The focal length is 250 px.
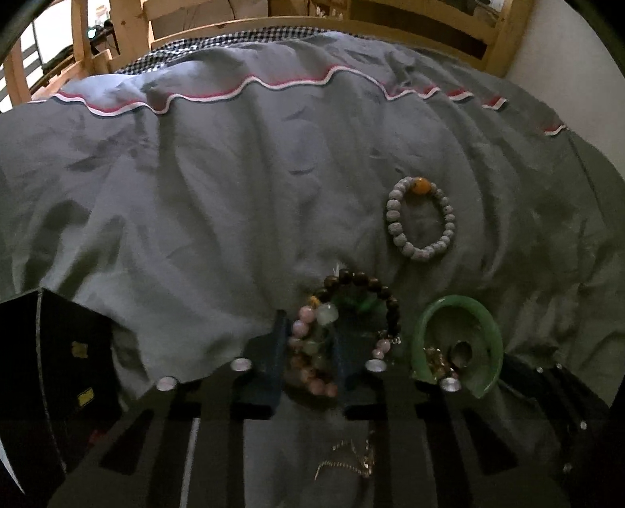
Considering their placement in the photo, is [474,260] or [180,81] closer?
[474,260]

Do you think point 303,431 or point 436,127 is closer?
point 303,431

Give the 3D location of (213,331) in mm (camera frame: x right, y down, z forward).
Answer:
(-51, 39, 114)

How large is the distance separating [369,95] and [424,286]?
180 millimetres

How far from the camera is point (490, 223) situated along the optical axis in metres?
0.160

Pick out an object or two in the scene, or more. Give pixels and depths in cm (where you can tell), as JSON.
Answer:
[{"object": "thin gold chain", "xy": [366, 467]}, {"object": "black box", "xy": [46, 379]}, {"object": "grey duvet", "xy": [217, 204], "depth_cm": 13.9}]

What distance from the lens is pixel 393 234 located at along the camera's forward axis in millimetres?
139

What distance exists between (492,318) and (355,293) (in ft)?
0.364

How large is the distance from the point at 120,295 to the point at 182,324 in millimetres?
54

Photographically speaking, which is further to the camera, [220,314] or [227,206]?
[227,206]

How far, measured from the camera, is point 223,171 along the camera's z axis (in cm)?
15.1

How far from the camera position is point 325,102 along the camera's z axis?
0.186m

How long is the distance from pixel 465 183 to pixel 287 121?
0.497ft

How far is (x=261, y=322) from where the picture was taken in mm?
117

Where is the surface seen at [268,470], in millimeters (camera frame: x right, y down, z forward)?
(-22, 110, 87)

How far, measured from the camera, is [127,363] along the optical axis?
11.1 centimetres

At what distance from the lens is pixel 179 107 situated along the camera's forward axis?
0.181 m

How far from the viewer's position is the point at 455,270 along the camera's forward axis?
15.0 cm
